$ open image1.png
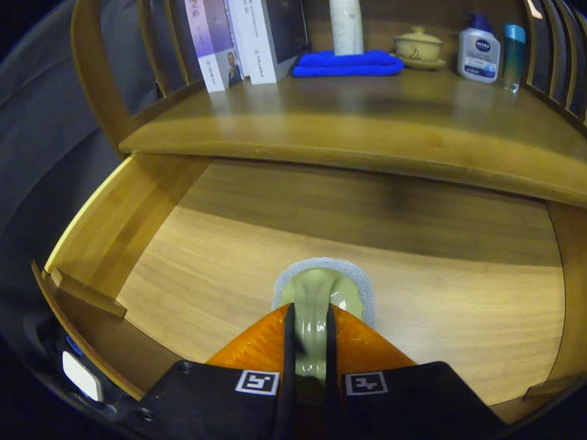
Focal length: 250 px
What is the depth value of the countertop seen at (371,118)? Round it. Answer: 15 centimeters
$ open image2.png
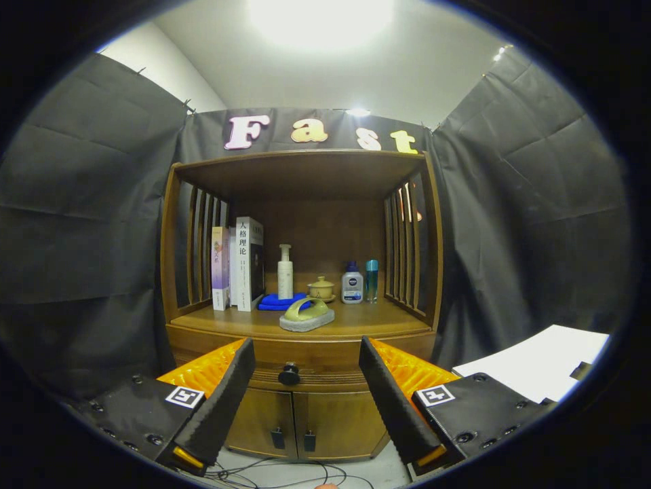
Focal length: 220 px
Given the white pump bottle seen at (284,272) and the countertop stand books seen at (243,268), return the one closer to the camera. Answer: the countertop stand books
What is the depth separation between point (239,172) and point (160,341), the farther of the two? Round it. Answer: 24 centimeters
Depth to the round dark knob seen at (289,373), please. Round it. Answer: 32 centimeters
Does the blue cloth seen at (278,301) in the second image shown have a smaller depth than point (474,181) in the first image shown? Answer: no
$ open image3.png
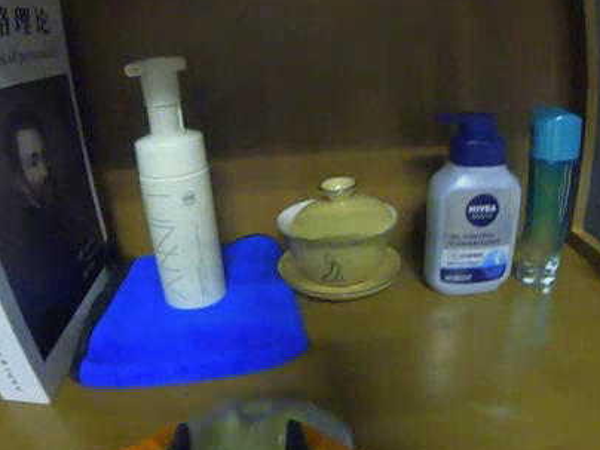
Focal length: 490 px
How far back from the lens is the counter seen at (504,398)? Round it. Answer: 22 centimeters
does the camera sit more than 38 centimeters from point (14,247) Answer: no
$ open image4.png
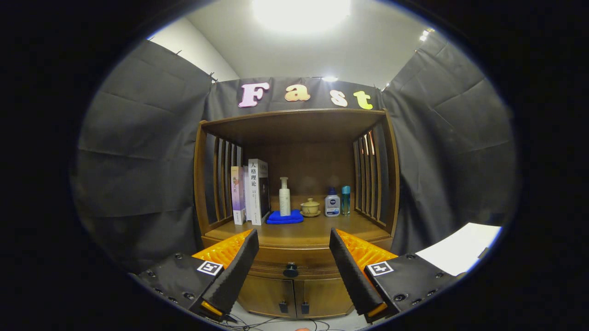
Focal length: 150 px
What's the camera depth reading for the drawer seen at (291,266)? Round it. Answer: 31 centimeters
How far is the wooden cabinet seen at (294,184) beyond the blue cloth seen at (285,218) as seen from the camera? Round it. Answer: 17 centimeters
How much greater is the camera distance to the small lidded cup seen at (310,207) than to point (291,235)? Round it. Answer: 17 centimeters
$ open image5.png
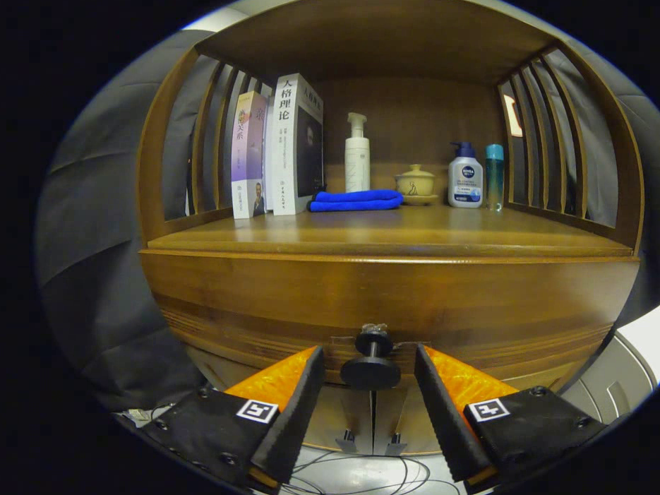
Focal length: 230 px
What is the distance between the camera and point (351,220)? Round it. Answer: 24 centimeters
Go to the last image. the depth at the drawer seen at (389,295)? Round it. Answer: 14 centimeters
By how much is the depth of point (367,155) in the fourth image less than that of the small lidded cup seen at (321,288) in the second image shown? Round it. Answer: 8 centimeters
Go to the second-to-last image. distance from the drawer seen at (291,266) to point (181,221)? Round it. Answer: 78 centimeters
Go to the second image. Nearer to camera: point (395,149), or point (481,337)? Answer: point (481,337)
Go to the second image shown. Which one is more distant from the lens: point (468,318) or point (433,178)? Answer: point (468,318)
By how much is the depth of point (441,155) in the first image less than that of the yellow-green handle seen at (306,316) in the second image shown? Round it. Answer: 28 centimeters
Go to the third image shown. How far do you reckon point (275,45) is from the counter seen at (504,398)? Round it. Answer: 30 centimeters
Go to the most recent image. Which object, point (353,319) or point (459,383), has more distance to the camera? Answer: point (353,319)
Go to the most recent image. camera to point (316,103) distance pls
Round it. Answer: 35 centimeters
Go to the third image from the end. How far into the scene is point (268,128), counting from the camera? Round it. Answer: 36 centimeters
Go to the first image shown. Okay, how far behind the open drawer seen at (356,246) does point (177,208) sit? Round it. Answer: 8 centimeters
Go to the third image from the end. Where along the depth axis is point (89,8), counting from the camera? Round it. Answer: 31 centimeters
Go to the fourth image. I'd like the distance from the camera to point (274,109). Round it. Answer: 114 centimeters
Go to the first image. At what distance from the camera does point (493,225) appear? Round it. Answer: 19 centimeters
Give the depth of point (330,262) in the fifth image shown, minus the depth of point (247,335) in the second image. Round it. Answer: -21 centimeters
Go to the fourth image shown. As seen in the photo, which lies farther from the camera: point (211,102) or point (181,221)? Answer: point (211,102)
